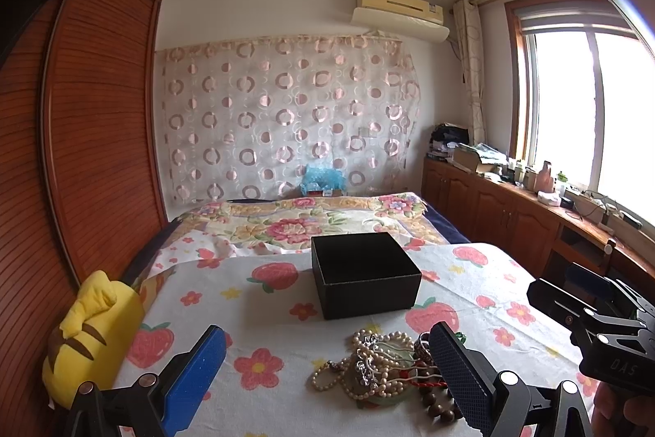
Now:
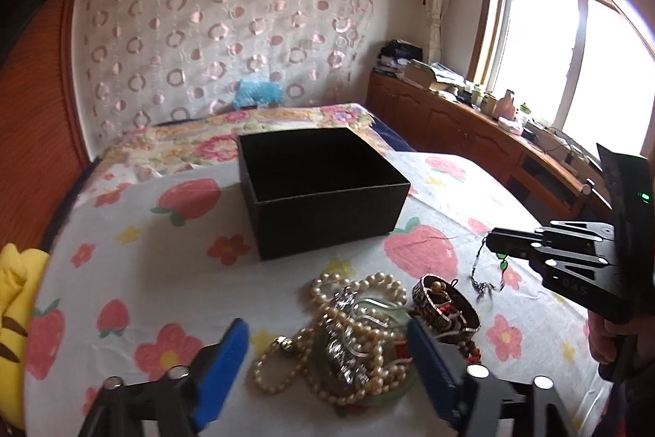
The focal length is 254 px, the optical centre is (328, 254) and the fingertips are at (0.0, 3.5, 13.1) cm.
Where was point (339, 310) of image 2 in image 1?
[366, 346]
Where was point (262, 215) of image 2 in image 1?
[327, 293]
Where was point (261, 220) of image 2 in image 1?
[327, 296]
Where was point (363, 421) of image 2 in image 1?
[373, 413]
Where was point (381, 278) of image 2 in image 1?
[398, 335]
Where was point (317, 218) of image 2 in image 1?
[361, 297]
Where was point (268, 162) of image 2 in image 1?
[332, 256]
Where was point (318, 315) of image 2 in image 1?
[354, 351]
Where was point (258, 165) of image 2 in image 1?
[325, 259]
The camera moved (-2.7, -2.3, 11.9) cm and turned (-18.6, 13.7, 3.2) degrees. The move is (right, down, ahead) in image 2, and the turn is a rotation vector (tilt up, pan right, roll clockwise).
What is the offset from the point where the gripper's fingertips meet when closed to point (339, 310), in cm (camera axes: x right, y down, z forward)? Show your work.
Match in image 1: (366, 346)
Lens distortion: too large to triangulate
Depth ≈ 14.7 cm
Right of the camera = (x − centre x) × depth ÷ focal length = (339 − 328) × 14.7 ÷ 254 = 0.6 cm
Down from the camera = (y − centre y) × depth ÷ focal length = (310 − 254) × 14.7 ÷ 254 = 3.2 cm
From the fingertips = (right, down, depth) − fingertips = (0.6, 3.2, 14.7) − (0.0, 3.5, 13.1) = (0.6, -0.3, 1.6) cm
If I closed now, would that point be between the fingertips? no
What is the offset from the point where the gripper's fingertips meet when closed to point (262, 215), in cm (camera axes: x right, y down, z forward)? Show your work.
Match in image 1: (327, 293)
Lens distortion: small
With the camera's turn undone = (327, 293) rotated by (18.6, -13.7, -3.2) degrees = (264, 211)
Parallax in y = 211 − 215 = -4 px, too small to triangulate
Depth ≈ 16.3 cm
Right of the camera ≈ -4.4 cm
Down from the camera ≈ -2.6 cm
From the fingertips = (right, down, depth) − fingertips = (-4.4, -2.6, 16.3) − (0.0, 3.5, 13.1) = (-4.4, -6.1, 3.2) cm
If I closed now, would that point be between the fingertips? no
